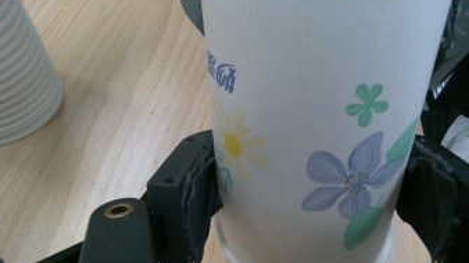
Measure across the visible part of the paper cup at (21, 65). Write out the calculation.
Actual size ≈ 7.5 cm
Endpoints: (21, 3), (21, 137)
Size in the image = 137 - 3 = 134 px
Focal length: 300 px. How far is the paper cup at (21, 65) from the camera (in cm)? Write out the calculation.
Depth = focal length * actual size / size in the image = 300 * 7.5 / 134 = 16.8 cm
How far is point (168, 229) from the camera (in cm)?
7.2
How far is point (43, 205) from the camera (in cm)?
16.3
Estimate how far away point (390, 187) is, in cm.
7.9
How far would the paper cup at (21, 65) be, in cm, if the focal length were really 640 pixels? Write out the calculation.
Depth = focal length * actual size / size in the image = 640 * 7.5 / 134 = 35.8 cm
